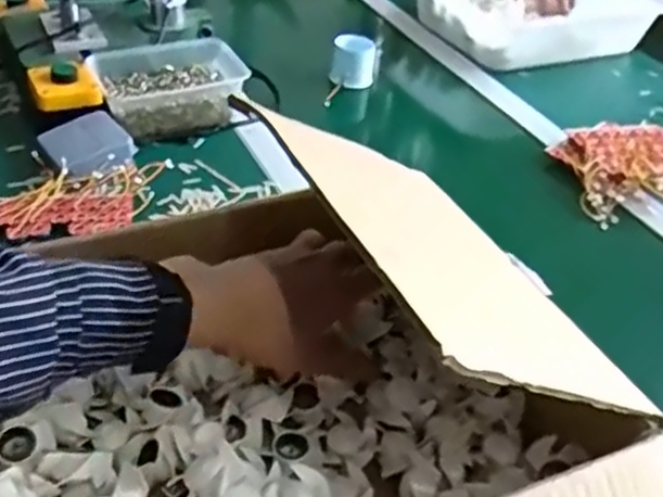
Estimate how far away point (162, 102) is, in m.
0.87
